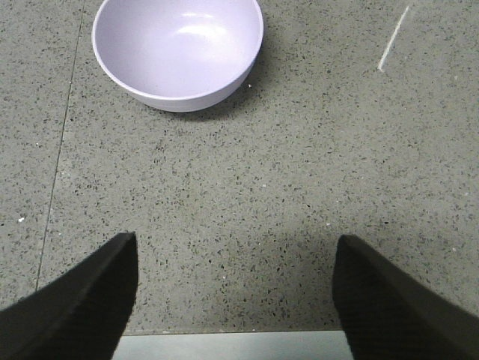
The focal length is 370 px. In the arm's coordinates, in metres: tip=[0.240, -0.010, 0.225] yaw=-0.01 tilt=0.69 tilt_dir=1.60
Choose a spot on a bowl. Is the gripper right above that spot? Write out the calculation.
Bowl: pixel (180, 55)
Going straight down, the gripper lands at: (240, 278)
Gap right in the image ≈ -0.057 m
Gap up in the image ≈ 0.195 m
Image right, in the arm's axes = (cos(yaw), sin(yaw)) = (cos(-0.01), sin(-0.01)) = (1.000, -0.010)
Image up, in the arm's axes = (-sin(yaw), cos(yaw)) = (0.010, 1.000)
Move = gap right × image right + gap up × image up = -0.057 × (1.000, -0.010) + 0.195 × (0.010, 1.000) = (-0.055, 0.196) m
Goal = tip + move = (0.240, -0.010) + (-0.055, 0.196) = (0.185, 0.186) m
Distance to move = √((-0.055)² + 0.196²) = 0.204 m
Lined up (within 0.02 m)? 0.204 ≥ 0.02, so no
